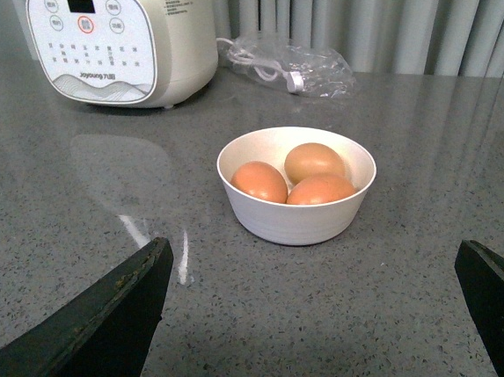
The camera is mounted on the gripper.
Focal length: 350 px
In the tool frame, the white appliance is offset from the fingertips by 186 millimeters left, 16 millimeters up and 342 millimeters forward.
The gripper's remaining advance to be level with the egg near (256,178) is 143 millimeters.
To bring the tool in line with the egg near (256,178), nudge it left.
The white bowl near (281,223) lies ahead of the gripper tips, along the gripper axis, by 109 millimeters.
